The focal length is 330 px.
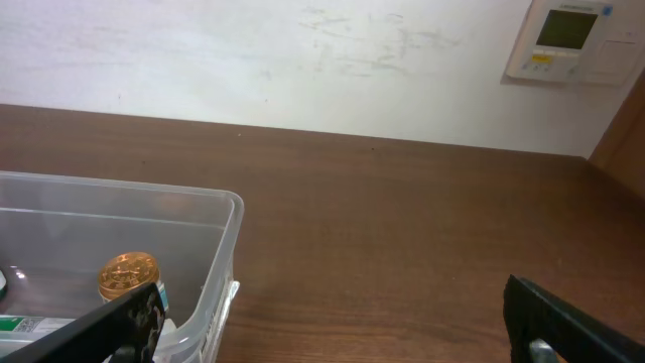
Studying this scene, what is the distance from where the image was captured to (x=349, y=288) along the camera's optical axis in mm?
318

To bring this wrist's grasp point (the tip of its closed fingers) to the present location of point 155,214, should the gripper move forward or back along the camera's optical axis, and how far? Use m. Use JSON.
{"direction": "forward", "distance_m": 0.171}

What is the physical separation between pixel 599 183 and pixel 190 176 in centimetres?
67.9

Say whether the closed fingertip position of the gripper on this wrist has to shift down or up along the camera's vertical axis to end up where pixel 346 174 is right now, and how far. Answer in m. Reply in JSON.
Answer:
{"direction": "up", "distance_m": 0.043}

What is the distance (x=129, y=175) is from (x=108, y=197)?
0.202 meters

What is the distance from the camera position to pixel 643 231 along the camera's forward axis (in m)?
0.456

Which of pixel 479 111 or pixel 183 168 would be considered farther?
pixel 479 111

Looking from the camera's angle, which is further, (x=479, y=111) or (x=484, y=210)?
(x=479, y=111)

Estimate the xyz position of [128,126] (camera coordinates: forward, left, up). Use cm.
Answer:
(56.7, 33.3, 9.4)

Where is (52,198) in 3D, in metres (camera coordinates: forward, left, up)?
(0.259, 0.213, -0.014)

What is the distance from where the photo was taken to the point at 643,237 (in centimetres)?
44.2

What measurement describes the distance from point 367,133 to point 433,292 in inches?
14.40

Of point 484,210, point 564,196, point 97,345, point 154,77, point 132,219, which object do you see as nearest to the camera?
point 97,345

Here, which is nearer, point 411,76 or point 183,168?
point 183,168

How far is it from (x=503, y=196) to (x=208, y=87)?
522mm

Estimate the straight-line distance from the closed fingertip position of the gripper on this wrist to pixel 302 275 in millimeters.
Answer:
239

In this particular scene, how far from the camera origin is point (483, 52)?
550 mm

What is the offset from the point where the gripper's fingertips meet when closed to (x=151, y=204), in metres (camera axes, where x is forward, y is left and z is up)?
(0.166, 0.134, 0.016)

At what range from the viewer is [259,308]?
289mm

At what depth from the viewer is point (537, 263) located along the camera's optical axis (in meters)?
0.376

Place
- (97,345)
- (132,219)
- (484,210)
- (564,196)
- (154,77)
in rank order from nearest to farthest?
(97,345)
(132,219)
(484,210)
(564,196)
(154,77)

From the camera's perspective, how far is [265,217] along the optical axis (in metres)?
0.396

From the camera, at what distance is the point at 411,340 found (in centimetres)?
27.7

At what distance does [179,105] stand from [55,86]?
0.217 meters

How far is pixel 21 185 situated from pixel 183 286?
150 millimetres

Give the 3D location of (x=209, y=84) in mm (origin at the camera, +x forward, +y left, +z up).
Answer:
(577, 196, 170)

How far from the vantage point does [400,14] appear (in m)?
0.521
